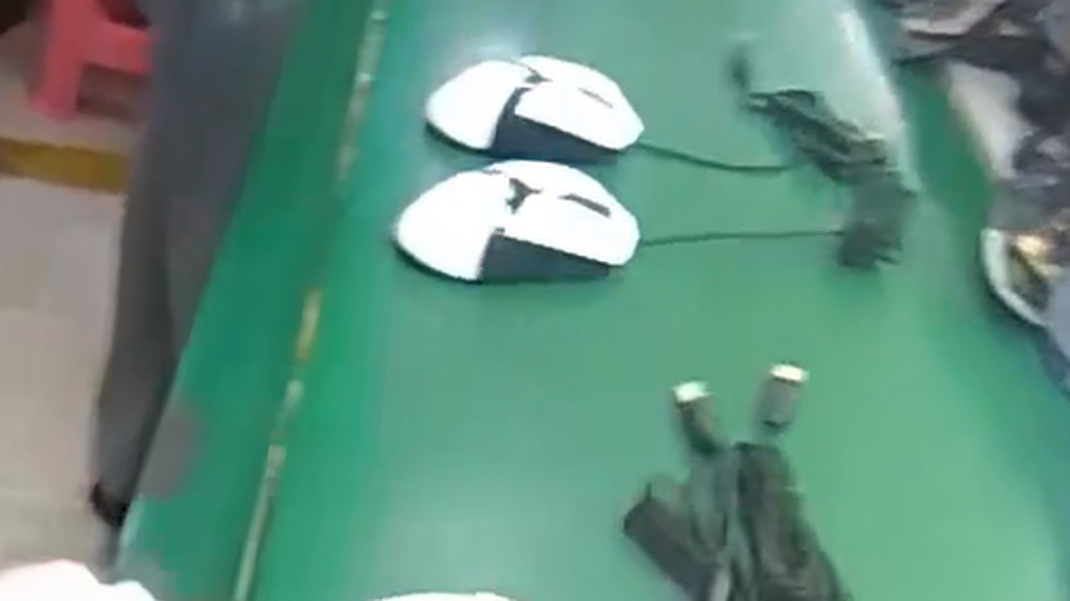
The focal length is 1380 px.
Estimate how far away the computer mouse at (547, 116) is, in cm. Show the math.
Edges: (423, 107), (642, 121)
Real size ≈ 13.1 cm
Apparent size = √((642 - 423)² + (121 - 107)²) = 219 px
Depth = focal length × real size / apparent size = 1380 × 13.1 / 219 = 82.5 cm
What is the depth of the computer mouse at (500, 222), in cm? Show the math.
Edges: (392, 236), (638, 221)
Real size ≈ 13.0 cm
Apparent size = √((638 - 392)² + (236 - 221)²) = 246 px
Depth = focal length × real size / apparent size = 1380 × 13.0 / 246 = 72.9 cm
